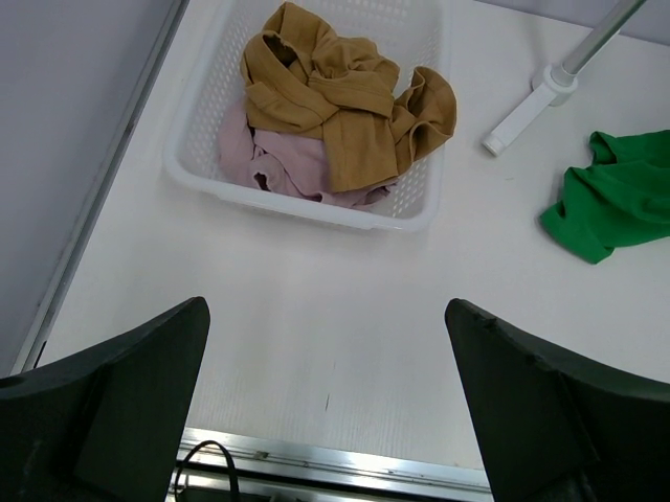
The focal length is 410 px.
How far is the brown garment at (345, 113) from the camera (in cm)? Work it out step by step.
Actual span ~ 23.1 cm
Edges: (240, 63), (428, 153)
Span in pixels = sqrt((428 - 240)**2 + (153 - 63)**2) = 208 px
Depth = focal length * actual span / span in pixels = 410 * 23.1 / 208 = 45.5 cm
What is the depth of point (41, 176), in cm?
40.9
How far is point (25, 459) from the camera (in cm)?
6.0
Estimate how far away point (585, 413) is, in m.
0.070
